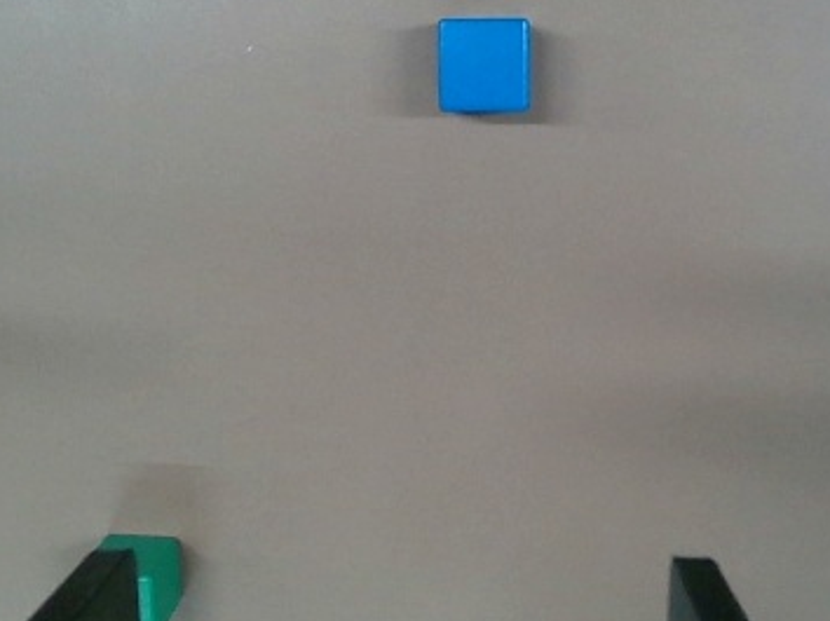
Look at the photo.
### Is the bright blue block located at (x=484, y=52)'s width under 10 cm? Format: JSON
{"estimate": true}

### Which sits in front relative to the camera, the green cube located at (x=155, y=551) or the bright blue block located at (x=484, y=52)? Format: JSON
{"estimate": "bright blue block"}

